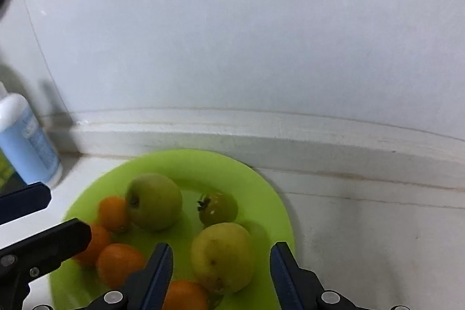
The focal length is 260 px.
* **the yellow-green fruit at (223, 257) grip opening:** 4.2 cm.
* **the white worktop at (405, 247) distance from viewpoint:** 18.9 cm.
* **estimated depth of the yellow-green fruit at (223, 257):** 15.5 cm.
